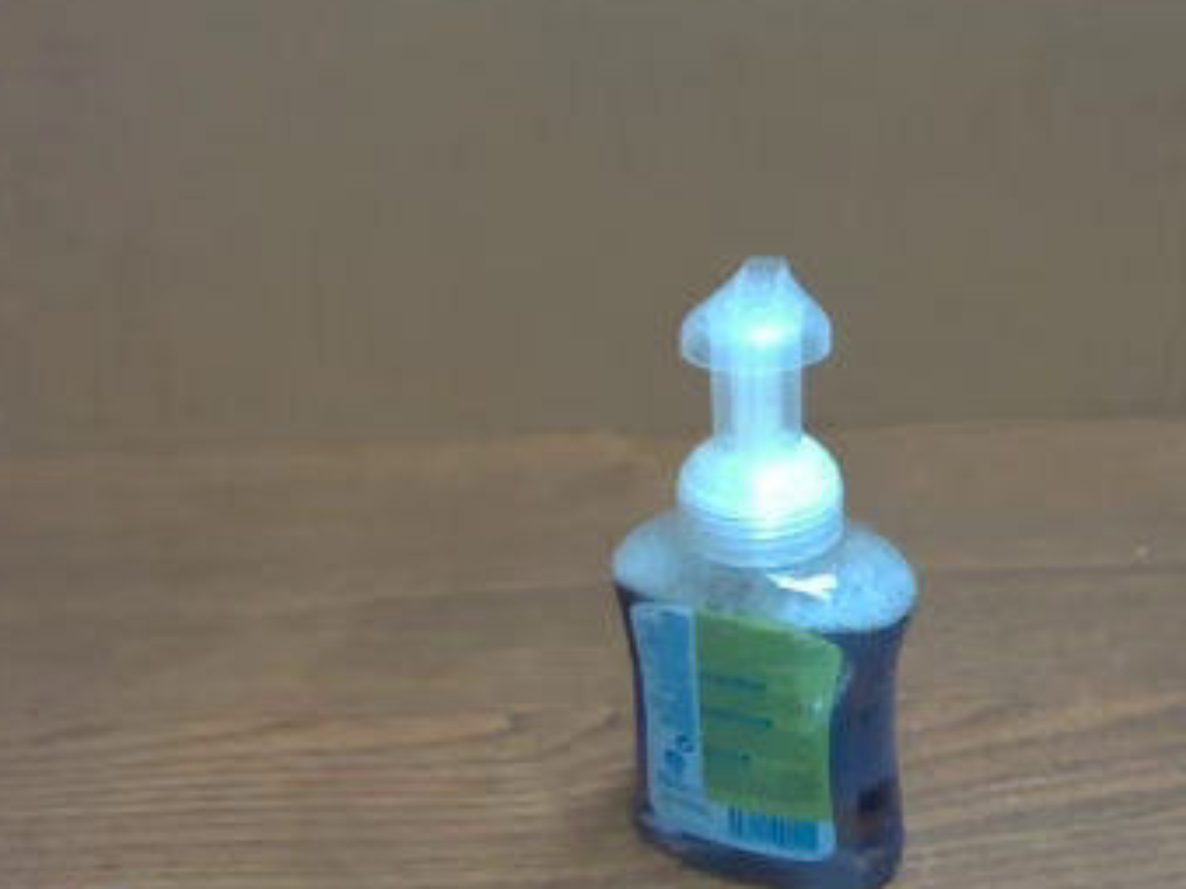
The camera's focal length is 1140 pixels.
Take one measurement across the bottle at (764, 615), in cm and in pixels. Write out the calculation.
True size ~ 17.3 cm
Edge pixels: (764, 260), (764, 883)
Size in the image = 883 - 260 = 623 px
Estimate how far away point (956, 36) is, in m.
0.526
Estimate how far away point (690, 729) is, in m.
0.312
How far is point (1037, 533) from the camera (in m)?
0.506
